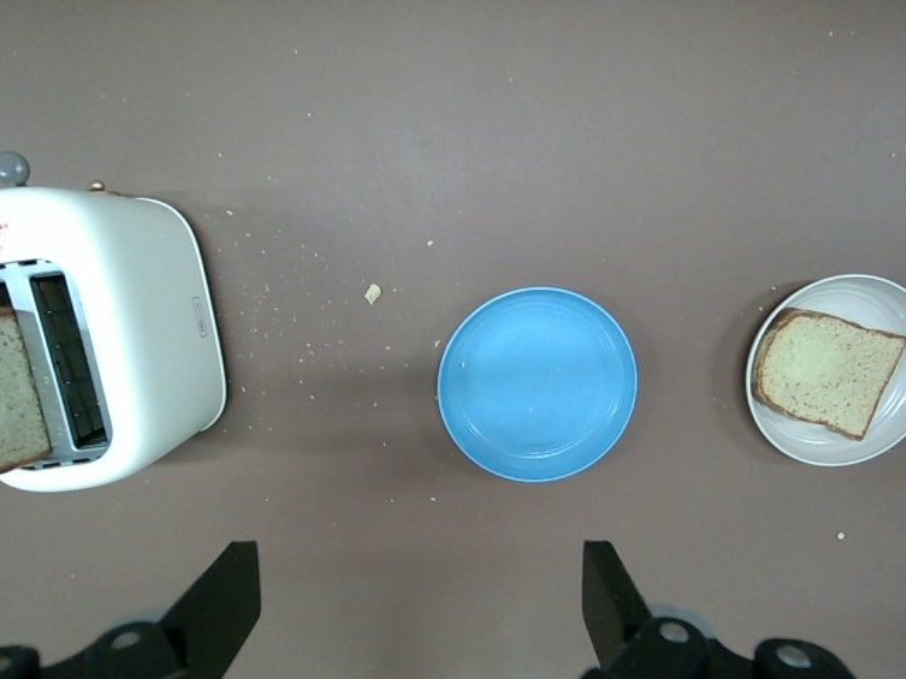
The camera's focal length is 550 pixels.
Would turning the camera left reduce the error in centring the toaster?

yes

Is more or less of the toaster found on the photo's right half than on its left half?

less

